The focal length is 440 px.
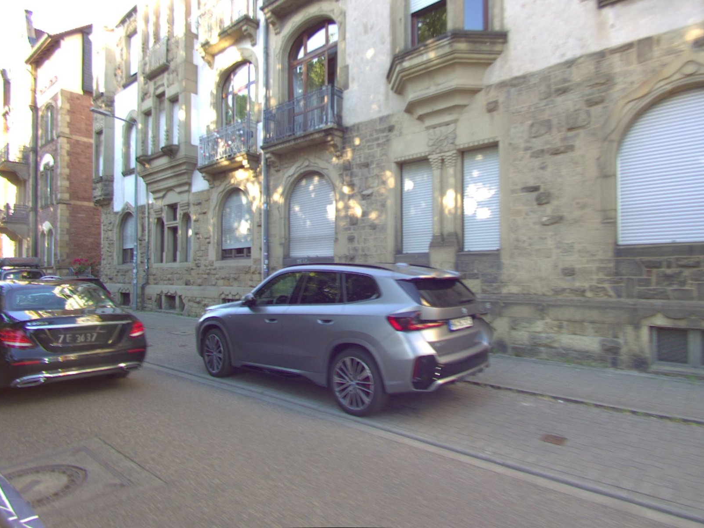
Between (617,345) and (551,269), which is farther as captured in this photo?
(551,269)

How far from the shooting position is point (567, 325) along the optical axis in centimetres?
686

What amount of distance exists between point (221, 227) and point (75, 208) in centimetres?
1518

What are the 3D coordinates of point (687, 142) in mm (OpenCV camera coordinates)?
(4640, -1634, 6195)

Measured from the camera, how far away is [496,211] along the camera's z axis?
7985 mm

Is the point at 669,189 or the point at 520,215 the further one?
the point at 520,215

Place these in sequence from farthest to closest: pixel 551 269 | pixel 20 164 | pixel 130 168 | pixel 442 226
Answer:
pixel 20 164 → pixel 130 168 → pixel 442 226 → pixel 551 269

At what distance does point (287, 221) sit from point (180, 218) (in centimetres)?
538

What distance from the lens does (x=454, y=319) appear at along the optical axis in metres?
4.52

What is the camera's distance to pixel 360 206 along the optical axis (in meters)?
9.69

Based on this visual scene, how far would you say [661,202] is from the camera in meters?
6.38

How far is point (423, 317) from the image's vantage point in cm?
434

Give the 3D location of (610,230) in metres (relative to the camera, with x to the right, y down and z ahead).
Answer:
(3.83, -0.48, 6.60)

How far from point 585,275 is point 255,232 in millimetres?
8277

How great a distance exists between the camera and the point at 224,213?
44.2 feet

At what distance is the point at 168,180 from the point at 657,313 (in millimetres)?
14069

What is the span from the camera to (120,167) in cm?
1821

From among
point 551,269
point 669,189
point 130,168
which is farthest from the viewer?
point 130,168

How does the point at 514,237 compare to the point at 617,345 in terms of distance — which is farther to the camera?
the point at 514,237

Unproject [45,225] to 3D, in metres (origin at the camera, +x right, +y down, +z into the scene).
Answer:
(-17.58, -2.15, 24.71)

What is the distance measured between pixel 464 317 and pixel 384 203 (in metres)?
5.00

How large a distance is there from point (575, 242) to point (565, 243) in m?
0.14

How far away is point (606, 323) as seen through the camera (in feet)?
21.3
